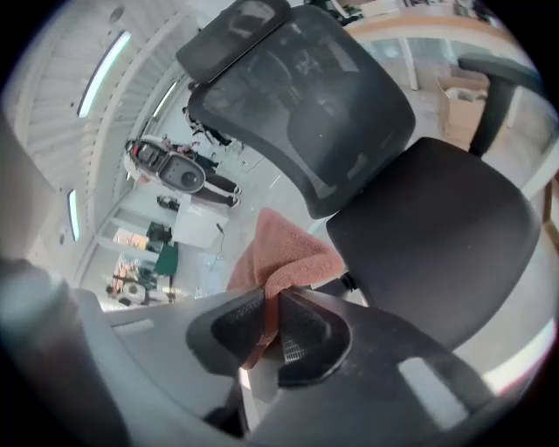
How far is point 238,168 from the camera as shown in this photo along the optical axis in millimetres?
2429

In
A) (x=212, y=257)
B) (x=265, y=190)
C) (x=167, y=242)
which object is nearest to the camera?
(x=265, y=190)

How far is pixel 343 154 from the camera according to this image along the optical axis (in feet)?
1.06

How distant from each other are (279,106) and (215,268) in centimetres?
195.9

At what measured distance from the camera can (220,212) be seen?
1832 mm

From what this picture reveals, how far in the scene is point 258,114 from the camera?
290 millimetres

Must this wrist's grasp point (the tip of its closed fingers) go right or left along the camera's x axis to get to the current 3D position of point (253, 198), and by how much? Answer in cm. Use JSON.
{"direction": "left", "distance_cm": 28.6}

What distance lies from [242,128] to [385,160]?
0.44 metres

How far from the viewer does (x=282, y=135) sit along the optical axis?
313 mm

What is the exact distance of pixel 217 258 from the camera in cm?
177.7

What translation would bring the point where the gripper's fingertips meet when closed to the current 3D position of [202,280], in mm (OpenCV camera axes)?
(-1213, 942, 1781)

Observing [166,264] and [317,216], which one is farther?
[166,264]

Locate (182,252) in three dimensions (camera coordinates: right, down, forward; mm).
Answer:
(-2747, 953, 3306)

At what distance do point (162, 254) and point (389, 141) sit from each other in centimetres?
497.6

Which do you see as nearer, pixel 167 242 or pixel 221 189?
pixel 221 189

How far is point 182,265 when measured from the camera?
2929 millimetres

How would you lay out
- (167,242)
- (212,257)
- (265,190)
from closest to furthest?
(265,190) < (212,257) < (167,242)

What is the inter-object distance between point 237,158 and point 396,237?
308.0 cm

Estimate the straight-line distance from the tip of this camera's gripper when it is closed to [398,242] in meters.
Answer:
0.34

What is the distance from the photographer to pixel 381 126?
0.902ft

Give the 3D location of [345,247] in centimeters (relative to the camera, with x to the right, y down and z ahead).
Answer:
(19.5, 7.8, 34.6)

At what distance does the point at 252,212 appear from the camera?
1563 mm

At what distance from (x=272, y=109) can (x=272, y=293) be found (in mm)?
392

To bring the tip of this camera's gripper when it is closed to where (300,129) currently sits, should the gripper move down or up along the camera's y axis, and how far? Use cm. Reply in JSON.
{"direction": "up", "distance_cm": 28.9}

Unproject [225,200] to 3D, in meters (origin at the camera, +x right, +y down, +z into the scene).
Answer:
(-0.715, -0.276, 1.776)

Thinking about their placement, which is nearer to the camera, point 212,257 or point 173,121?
point 212,257

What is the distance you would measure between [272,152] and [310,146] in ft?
0.34
